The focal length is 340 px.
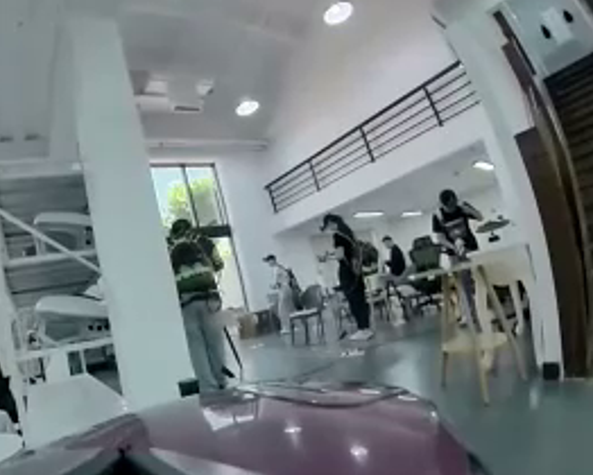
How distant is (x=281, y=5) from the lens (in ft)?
20.454

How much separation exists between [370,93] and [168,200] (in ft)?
15.470

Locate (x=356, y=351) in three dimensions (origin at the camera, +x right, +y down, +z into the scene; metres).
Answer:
(0.716, 1.241, 3.961)

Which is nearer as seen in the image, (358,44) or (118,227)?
(118,227)

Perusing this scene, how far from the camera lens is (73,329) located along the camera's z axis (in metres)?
1.234

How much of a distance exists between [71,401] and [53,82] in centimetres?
234.0

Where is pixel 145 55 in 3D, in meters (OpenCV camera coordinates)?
(-2.500, -3.544, 5.748)

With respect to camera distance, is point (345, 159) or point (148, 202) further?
point (345, 159)

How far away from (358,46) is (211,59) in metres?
2.917

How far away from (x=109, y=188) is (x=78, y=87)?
0.564 metres

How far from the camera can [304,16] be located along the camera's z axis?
22.279ft

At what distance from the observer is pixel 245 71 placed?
7533 mm

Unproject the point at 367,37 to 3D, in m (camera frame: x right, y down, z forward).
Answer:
(1.599, -3.786, 6.744)

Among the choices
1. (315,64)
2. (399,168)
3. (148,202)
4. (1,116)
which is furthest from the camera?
(315,64)

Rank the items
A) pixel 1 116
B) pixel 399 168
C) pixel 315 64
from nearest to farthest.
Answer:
pixel 1 116 → pixel 399 168 → pixel 315 64

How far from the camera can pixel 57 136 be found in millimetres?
2215

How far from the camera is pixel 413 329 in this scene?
4658 millimetres

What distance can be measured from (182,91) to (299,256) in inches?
184.41

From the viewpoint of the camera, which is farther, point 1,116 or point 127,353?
point 1,116

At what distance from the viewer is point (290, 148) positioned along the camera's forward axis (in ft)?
27.795

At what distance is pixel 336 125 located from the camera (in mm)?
7611

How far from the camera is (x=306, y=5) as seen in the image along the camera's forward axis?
652.1 centimetres

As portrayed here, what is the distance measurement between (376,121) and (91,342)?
22.293 ft
